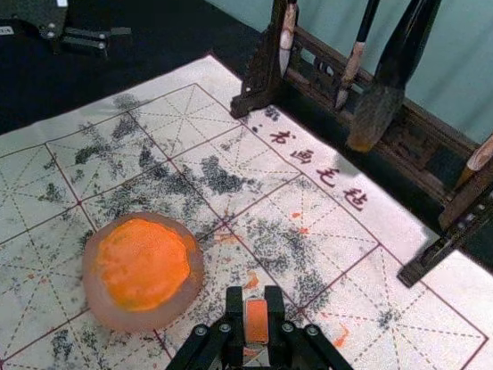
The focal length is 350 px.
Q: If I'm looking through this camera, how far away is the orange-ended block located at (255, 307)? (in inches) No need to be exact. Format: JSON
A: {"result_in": 6}
